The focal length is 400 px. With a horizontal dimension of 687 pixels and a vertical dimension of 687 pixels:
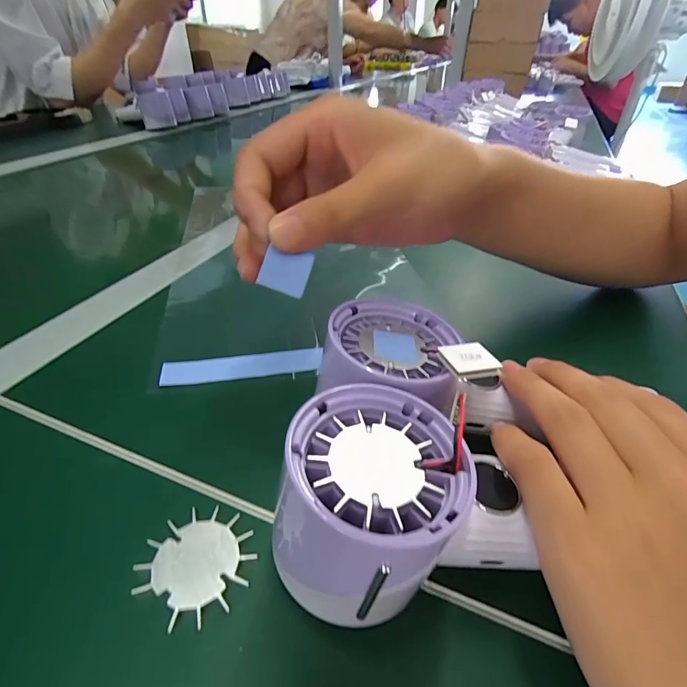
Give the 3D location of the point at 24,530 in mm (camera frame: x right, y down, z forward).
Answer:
(-392, 230, 497)

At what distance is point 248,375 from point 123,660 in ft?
1.43

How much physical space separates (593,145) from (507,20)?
63.9cm

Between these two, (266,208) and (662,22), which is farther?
(662,22)

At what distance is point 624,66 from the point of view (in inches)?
45.58

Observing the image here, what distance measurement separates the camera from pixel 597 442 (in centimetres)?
14.2

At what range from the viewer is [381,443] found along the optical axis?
144mm

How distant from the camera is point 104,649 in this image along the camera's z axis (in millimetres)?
456

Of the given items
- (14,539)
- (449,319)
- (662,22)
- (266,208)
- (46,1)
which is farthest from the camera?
(662,22)

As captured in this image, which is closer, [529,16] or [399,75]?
[529,16]

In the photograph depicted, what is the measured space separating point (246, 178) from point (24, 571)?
57.2cm

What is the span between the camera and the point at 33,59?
33.01 inches

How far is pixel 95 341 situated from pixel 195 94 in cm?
81.0

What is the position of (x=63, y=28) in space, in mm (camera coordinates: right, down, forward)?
(-627, -706, 907)

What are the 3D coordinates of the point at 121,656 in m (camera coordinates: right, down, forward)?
(-0.251, 0.354, 0.457)

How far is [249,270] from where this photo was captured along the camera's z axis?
0.614 feet

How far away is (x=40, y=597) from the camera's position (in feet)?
1.55

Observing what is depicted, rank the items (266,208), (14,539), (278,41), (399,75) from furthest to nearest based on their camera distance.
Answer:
1. (399,75)
2. (278,41)
3. (14,539)
4. (266,208)

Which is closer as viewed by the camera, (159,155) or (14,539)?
(14,539)

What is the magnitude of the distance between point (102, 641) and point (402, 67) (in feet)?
8.47

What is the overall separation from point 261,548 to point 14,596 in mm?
500

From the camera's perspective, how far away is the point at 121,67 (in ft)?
3.43

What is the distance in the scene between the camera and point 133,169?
3.115ft
